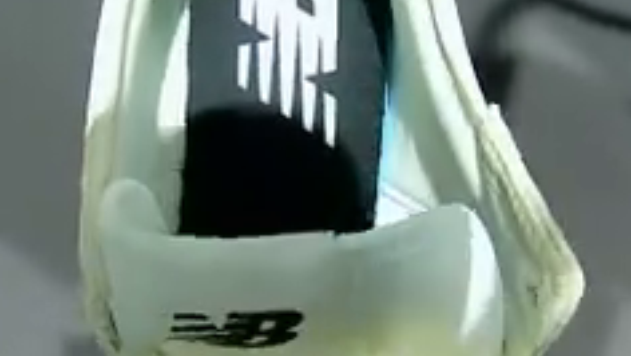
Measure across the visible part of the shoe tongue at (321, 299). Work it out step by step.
True span ≈ 7.7 cm
Edge pixels: (110, 284), (500, 313)
Span in pixels = √((500 - 110)² + (313 - 284)²) = 391 px
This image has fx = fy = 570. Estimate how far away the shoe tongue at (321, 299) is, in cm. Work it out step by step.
Distance from the camera = focal length · true span / span in pixels = 570 · 7.7 / 391 = 11.2 cm
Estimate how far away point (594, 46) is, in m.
0.218
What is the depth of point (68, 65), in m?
0.194
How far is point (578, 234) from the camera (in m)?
0.220
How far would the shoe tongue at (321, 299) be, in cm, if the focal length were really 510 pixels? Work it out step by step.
Distance from the camera = focal length · true span / span in pixels = 510 · 7.7 / 391 = 10.0 cm
